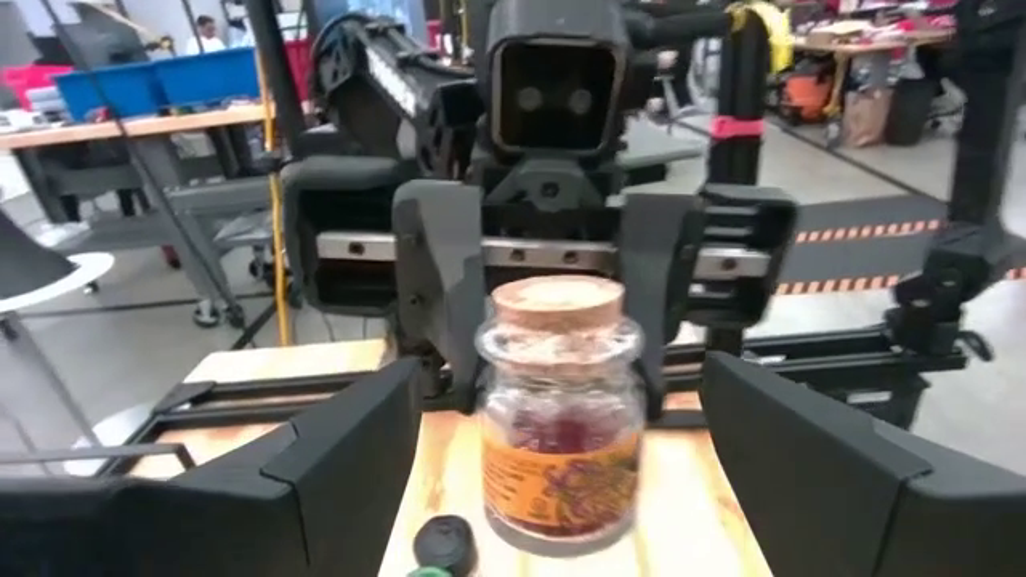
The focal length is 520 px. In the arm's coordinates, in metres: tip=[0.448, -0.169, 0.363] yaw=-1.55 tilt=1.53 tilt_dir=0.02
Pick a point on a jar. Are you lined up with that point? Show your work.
Jar: at (553, 425)
Spot straight below the gripper: (564, 383)
Error right in the image ≈ -0.003 m
Error up in the image ≈ -0.003 m
Image right, in the arm's axes = (cos(yaw), sin(yaw)) = (cos(-1.55), sin(-1.55)) = (0.021, -1.000)
Image up, in the arm's axes = (-sin(yaw), cos(yaw)) = (1.000, 0.021)
Move = error right × image right + error up × image up = -0.003 × (0.021, -1.000) + (-0.003) × (1.000, 0.021) = (-0.003, 0.003) m
Target = tip + move = (0.448, -0.169) + (-0.003, 0.003) = (0.445, -0.166) m
Distance to move = √((-0.003)² + 0.003²) = 0.004 m
Lined up (within 0.02 m)? 0.004 < 0.02, so yes
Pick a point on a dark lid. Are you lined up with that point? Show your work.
Dark lid: at (436, 544)
Spot straight below the gripper: (564, 383)
Error right in the image ≈ -0.091 m
Error up in the image ≈ 0.175 m, after correcting for the viewing angle (in raw pixels, the point is below the landing spot)
Image right, in the arm's axes = (cos(yaw), sin(yaw)) = (cos(-1.55), sin(-1.55)) = (0.021, -1.000)
Image up, in the arm's axes = (-sin(yaw), cos(yaw)) = (1.000, 0.021)
Move = error right × image right + error up × image up = -0.091 × (0.021, -1.000) + 0.175 × (1.000, 0.021) = (0.173, 0.095) m
Target = tip + move = (0.448, -0.169) + (0.173, 0.095) = (0.621, -0.074) m
Distance to move = √(0.173² + 0.095²) = 0.197 m
Lined up (within 0.02 m)? 0.197 ≥ 0.02, so no
